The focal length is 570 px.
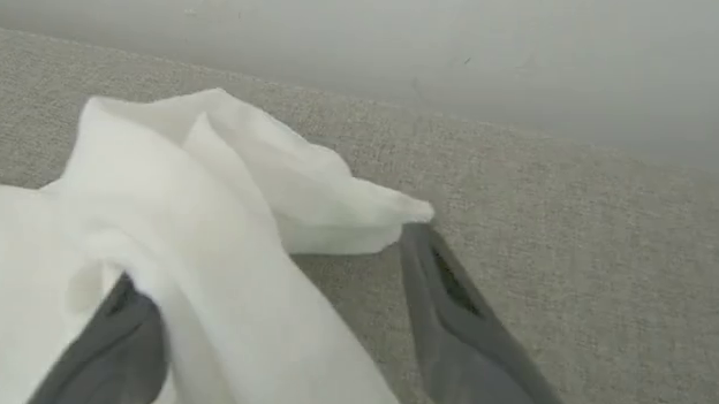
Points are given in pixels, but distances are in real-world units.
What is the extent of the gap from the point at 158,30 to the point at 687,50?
0.32 metres

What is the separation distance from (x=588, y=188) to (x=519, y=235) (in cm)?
3.3

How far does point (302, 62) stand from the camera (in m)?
0.37

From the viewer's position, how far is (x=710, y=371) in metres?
0.20

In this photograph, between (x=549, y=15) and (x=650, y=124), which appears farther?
(x=650, y=124)

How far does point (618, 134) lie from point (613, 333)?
21.2cm

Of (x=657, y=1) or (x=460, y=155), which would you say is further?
(x=657, y=1)

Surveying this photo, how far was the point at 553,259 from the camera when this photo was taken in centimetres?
21.3

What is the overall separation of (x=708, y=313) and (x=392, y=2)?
0.691 feet

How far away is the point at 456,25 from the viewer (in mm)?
326

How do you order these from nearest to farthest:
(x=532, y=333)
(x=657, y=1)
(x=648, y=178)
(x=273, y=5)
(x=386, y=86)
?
(x=532, y=333)
(x=648, y=178)
(x=657, y=1)
(x=273, y=5)
(x=386, y=86)

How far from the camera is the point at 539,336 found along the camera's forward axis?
19.7 cm

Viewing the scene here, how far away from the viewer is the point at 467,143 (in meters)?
0.22

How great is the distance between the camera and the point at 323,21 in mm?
338

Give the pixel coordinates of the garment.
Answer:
(207,191)

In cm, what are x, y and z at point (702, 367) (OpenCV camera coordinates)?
(11.0, 5.3, 19.9)

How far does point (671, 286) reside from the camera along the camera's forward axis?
0.702 feet

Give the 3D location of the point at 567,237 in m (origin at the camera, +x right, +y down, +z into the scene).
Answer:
(0.074, 0.013, 0.217)
